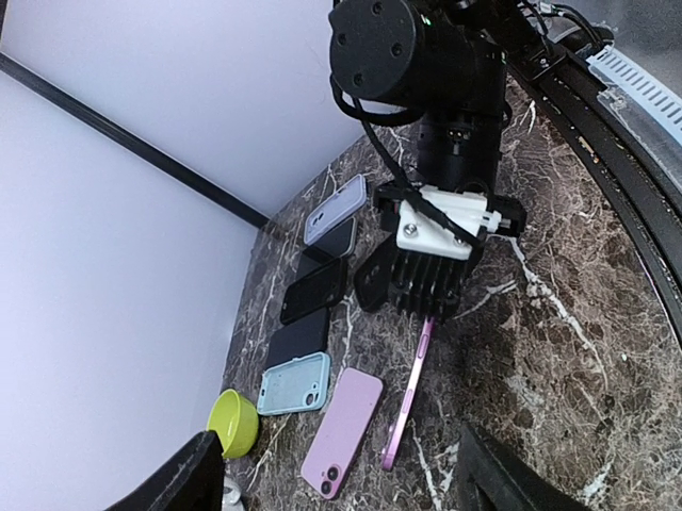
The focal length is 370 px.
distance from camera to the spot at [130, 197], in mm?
782

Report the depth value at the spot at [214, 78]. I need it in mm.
719

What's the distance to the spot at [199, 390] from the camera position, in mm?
682

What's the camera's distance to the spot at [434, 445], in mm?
280

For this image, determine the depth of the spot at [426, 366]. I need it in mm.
333

